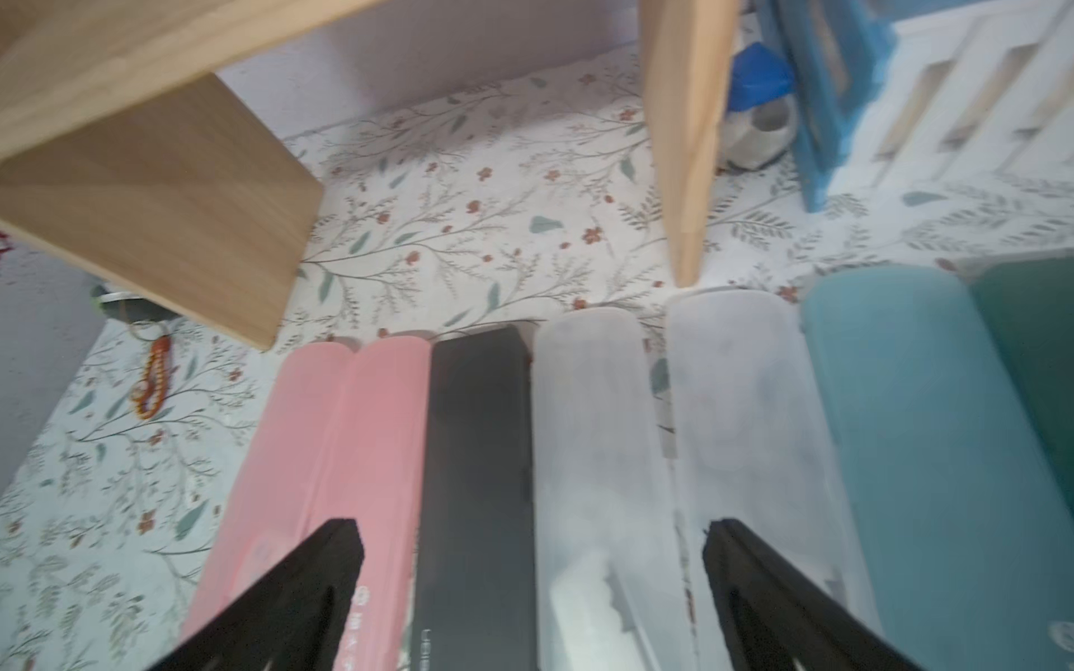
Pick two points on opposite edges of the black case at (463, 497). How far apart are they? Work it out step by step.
Actual span ≈ 7.2 cm
Edge pixels: (422, 498), (533, 497)
Apparent span = sqrt((533 - 422)^2 + (498 - 497)^2) = 111 px
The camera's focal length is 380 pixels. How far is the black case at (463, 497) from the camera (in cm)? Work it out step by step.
Depth = focal length * actual span / apparent span = 380 * 7.2 / 111 = 24.6 cm
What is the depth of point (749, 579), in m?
0.084
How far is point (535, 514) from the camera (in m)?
0.224
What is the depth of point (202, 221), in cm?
31.7
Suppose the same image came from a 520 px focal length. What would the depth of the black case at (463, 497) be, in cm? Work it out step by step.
Depth = focal length * actual span / apparent span = 520 * 7.2 / 111 = 33.7 cm
